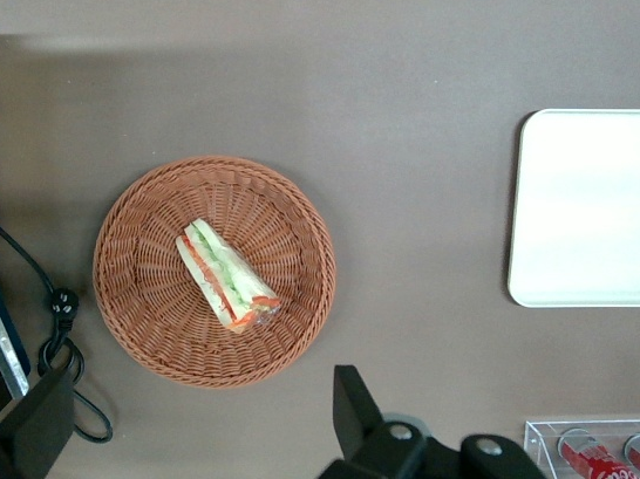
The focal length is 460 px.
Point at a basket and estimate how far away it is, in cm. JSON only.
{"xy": [142, 322], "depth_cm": 58.4}
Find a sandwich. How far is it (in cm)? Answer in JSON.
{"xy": [226, 292], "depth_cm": 50.1}
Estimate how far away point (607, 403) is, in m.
0.646
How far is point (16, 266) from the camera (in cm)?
59.8
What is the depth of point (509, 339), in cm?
62.9
